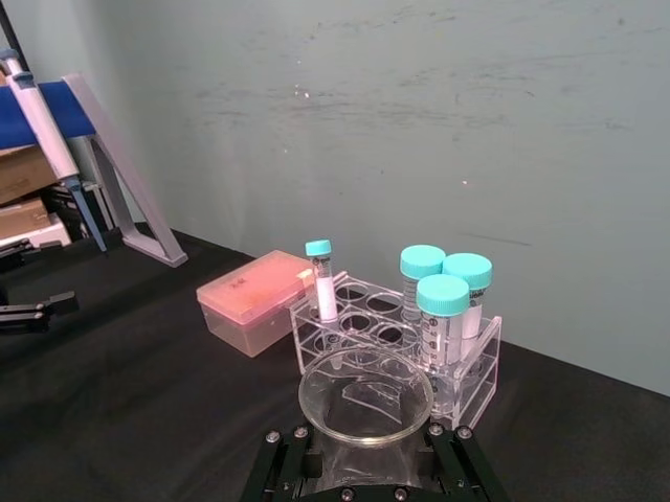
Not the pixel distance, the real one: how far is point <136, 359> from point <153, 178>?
1.041 meters
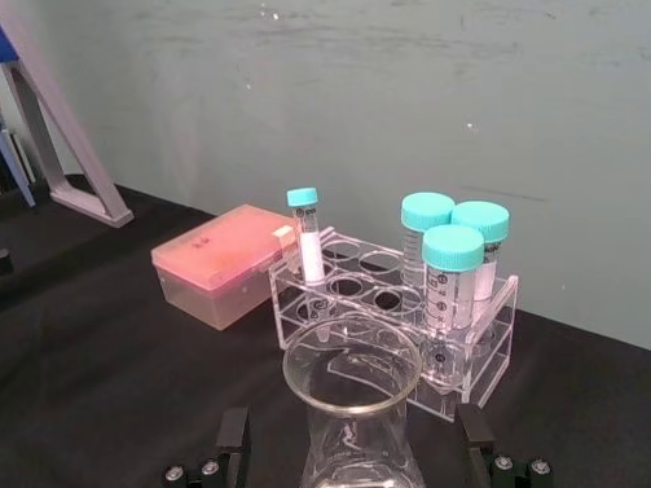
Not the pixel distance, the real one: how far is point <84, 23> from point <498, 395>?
1.149 meters
